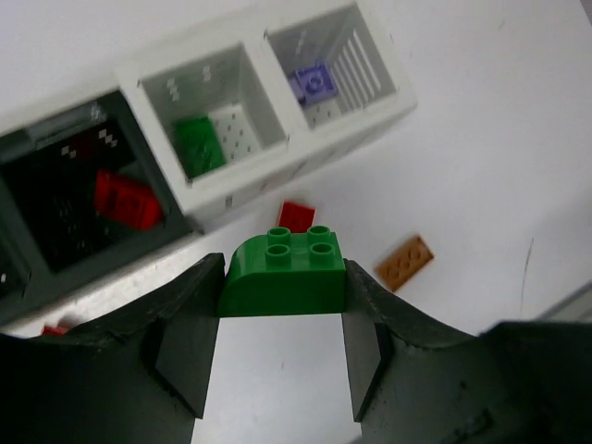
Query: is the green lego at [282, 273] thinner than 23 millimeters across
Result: No.
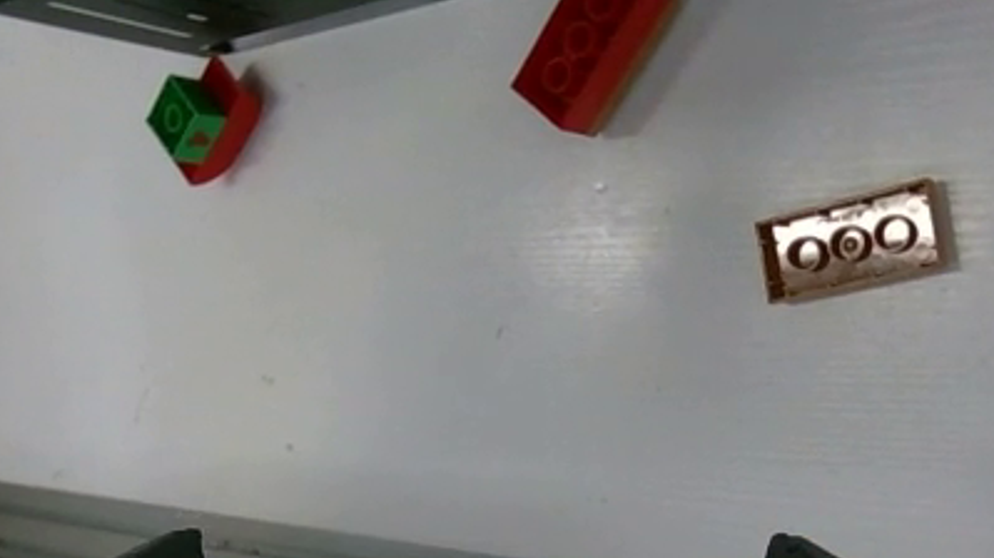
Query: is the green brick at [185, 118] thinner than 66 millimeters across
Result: Yes.
